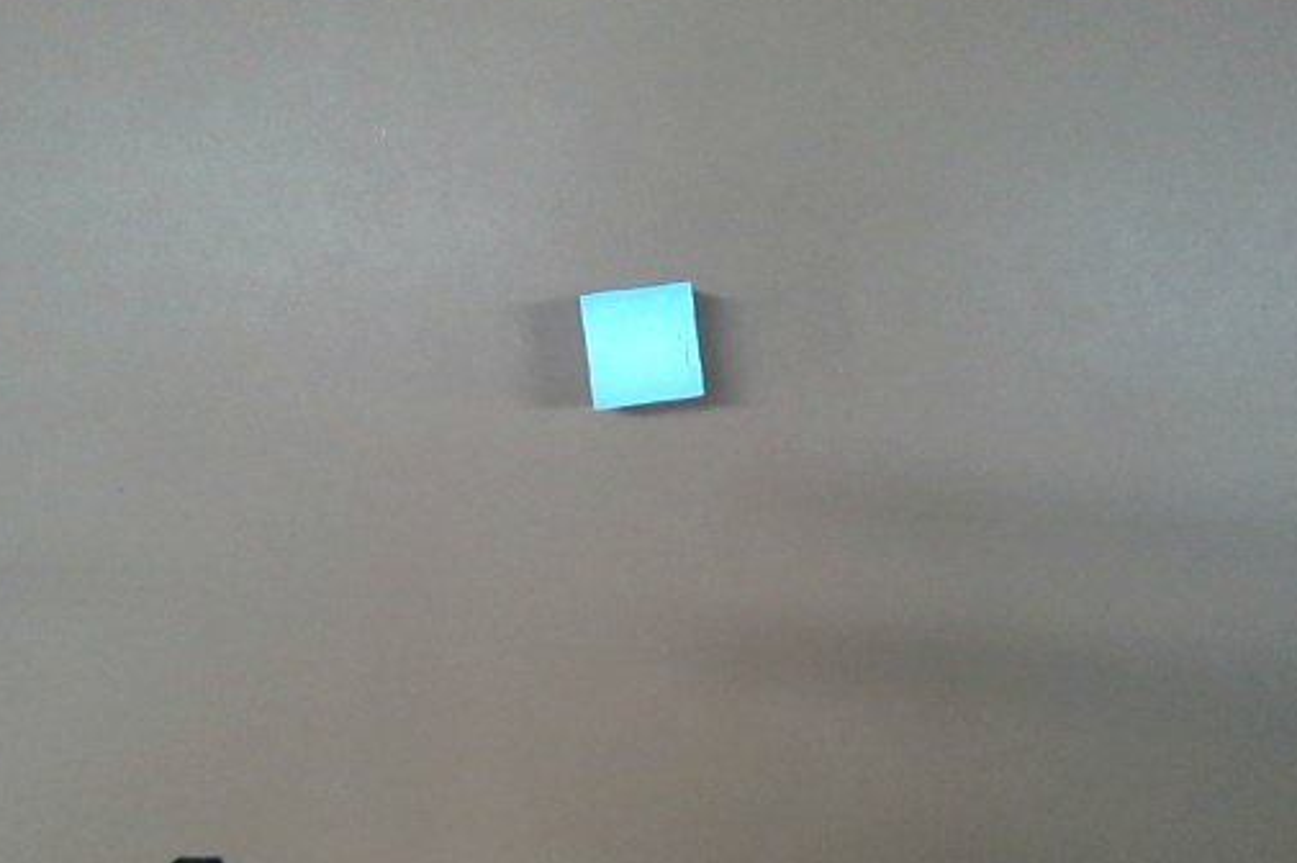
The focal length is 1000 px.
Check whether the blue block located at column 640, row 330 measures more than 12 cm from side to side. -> no
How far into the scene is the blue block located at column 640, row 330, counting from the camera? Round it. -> Close to 0.52 m.
